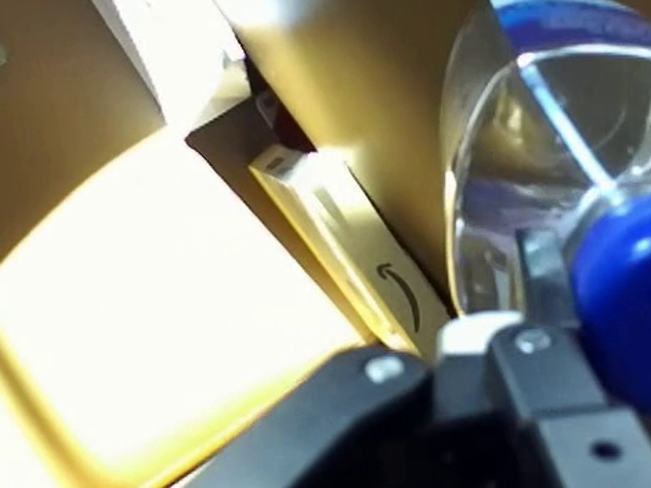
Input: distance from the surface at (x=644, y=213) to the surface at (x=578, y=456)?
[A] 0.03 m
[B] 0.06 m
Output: B
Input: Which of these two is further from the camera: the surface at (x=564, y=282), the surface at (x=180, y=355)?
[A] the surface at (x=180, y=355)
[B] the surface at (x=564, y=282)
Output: A
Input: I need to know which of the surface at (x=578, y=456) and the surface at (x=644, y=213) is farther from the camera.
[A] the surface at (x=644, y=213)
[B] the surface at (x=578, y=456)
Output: A
